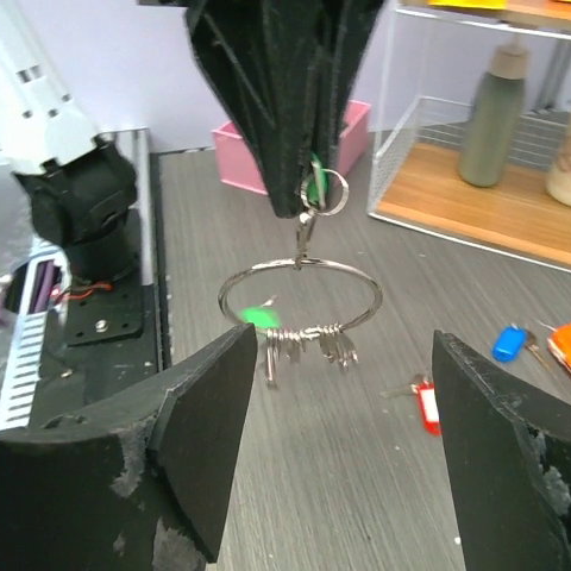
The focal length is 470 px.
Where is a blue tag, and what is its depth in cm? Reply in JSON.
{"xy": [510, 342], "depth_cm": 45.4}
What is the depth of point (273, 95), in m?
0.163
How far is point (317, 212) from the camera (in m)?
0.190
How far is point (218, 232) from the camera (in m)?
0.558
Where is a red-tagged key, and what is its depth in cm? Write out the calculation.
Location: (428, 425)
Edge pixels: (424, 385), (432, 433)
Apparent span = sqrt((432 - 424)**2 + (433 - 385)**2) = 49 px
Real span ~ 4.2 cm
Depth = focal length * real span / apparent span = 470 * 4.2 / 49 = 40.3 cm
